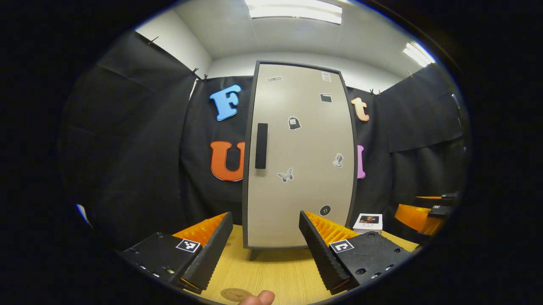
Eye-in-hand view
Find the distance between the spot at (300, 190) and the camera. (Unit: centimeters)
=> approximately 38.7 centimeters
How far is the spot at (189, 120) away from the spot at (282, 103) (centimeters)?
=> approximately 75.9 centimeters
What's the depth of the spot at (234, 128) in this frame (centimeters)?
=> approximately 86.5 centimeters
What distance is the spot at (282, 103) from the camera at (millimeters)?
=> approximately 413 millimeters
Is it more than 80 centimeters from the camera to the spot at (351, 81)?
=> yes
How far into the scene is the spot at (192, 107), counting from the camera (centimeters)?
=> approximately 84.9 centimeters
